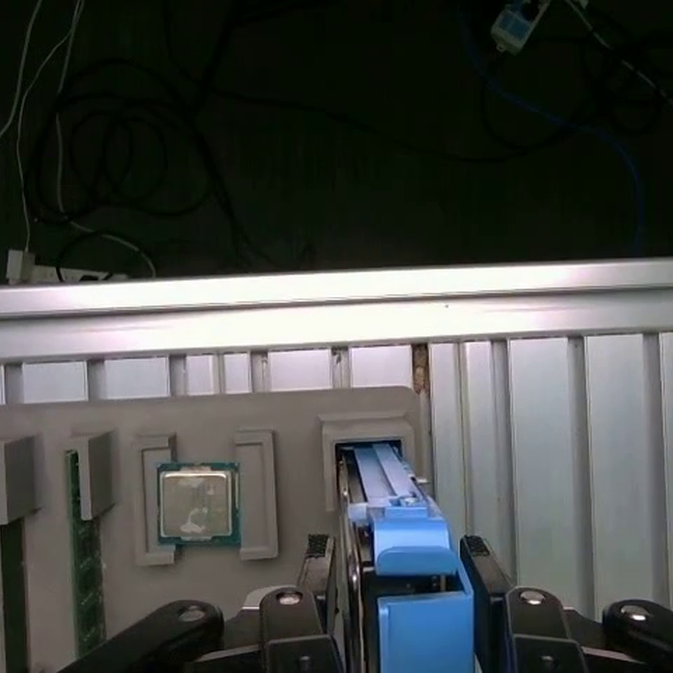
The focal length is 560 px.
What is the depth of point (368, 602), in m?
0.13
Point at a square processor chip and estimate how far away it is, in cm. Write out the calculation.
Location: (198, 502)
Edge pixels: (157, 504), (237, 504)
Size in pixels = 237 - 157 = 80 px
Real size ≈ 3.6 cm
Distance from the camera = focal length × real size / size in pixels = 560 × 3.6 / 80 = 25.2 cm
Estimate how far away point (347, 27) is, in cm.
110.2
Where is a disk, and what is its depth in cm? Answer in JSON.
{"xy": [391, 484], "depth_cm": 17.1}
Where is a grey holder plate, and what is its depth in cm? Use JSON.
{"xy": [293, 422], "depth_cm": 26.6}
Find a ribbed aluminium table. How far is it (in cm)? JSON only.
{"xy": [623, 449], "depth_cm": 28.3}
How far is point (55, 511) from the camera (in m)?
0.26
